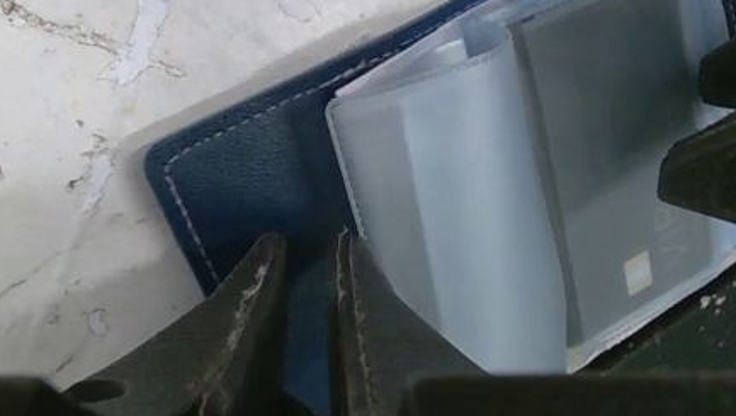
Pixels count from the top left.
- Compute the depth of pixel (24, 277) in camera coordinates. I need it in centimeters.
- 14.2 centimeters.
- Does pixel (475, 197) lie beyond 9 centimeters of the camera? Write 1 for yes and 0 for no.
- 1
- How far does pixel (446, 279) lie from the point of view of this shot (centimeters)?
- 16.7 centimeters.
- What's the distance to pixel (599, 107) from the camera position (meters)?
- 0.185 meters.
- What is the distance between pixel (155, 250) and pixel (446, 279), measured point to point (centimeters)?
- 6.3 centimeters.
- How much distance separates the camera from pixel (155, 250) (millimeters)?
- 152 millimeters.
